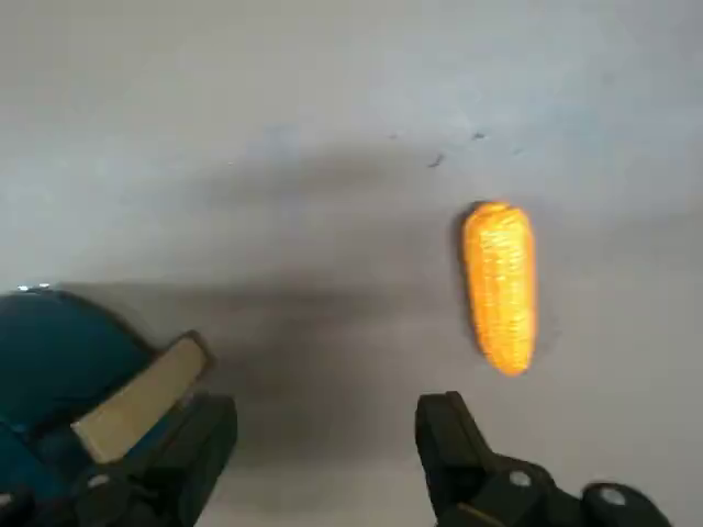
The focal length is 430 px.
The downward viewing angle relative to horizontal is 74 degrees.
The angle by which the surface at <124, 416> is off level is 84 degrees.
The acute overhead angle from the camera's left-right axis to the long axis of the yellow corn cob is 80 degrees.
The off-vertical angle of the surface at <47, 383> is 3 degrees.
